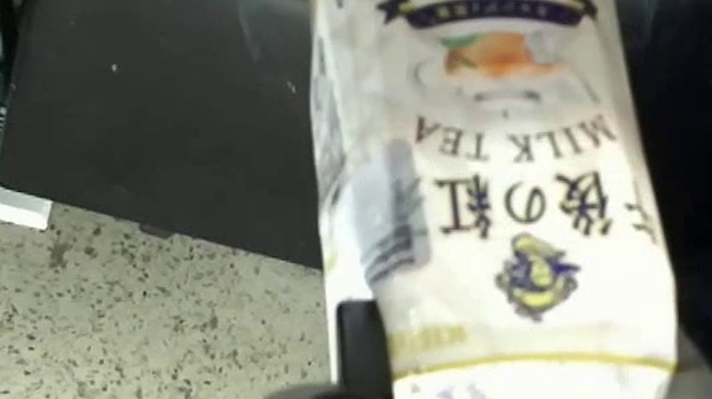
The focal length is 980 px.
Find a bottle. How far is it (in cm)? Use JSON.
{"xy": [486, 204], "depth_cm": 15.2}
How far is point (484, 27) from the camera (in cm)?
16.3
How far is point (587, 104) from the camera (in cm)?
15.8
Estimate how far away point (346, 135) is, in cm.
16.5
